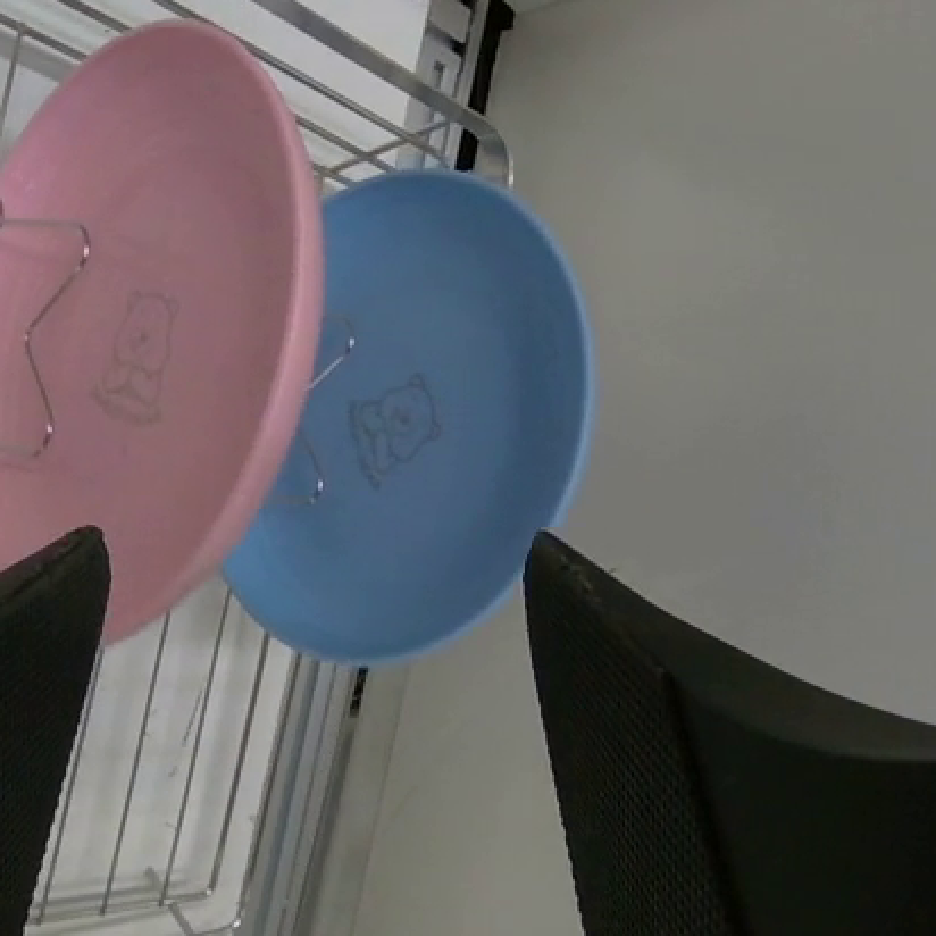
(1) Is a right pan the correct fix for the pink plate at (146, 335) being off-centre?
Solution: no
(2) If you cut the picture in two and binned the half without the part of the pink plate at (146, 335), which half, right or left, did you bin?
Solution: right
